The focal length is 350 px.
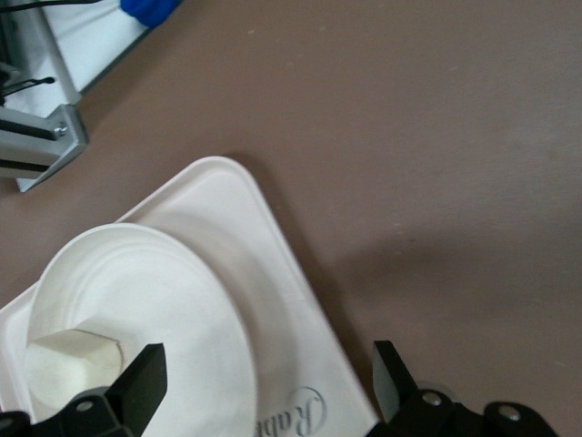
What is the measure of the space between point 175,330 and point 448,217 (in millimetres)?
195

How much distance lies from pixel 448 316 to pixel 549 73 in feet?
0.435

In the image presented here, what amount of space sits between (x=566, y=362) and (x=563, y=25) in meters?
0.164

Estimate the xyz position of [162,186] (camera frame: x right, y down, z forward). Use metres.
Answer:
(-0.096, -0.025, 0.257)

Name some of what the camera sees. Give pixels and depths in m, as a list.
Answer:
- plate [155,291]: 0.254 m
- bun [73,358]: 0.231 m
- tray [277,265]: 0.222 m

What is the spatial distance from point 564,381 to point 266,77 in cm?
23.4

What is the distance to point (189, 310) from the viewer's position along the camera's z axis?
0.805 ft

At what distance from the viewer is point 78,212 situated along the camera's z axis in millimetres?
286

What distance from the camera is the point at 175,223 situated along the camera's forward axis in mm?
249

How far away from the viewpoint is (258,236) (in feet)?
0.741

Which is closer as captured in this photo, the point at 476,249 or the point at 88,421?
the point at 88,421

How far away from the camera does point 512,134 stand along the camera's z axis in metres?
0.178

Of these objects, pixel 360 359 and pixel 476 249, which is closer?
pixel 476 249

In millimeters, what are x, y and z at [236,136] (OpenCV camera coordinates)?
(-38, -56, 235)

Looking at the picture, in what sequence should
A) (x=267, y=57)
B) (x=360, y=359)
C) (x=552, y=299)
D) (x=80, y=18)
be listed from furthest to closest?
(x=80, y=18), (x=267, y=57), (x=360, y=359), (x=552, y=299)

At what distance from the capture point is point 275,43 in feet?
0.735

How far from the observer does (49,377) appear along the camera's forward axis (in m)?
0.232

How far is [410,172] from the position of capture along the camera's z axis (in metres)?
0.196
